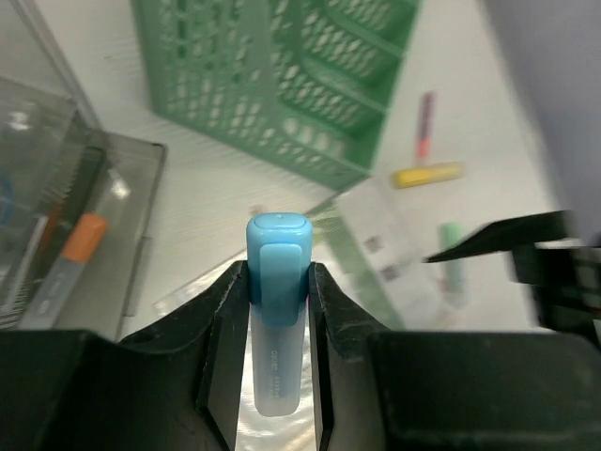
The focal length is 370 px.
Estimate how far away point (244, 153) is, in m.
0.449
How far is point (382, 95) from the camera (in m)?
0.433
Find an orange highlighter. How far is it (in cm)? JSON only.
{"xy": [42, 312], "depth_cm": 31.6}
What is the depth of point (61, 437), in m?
0.034
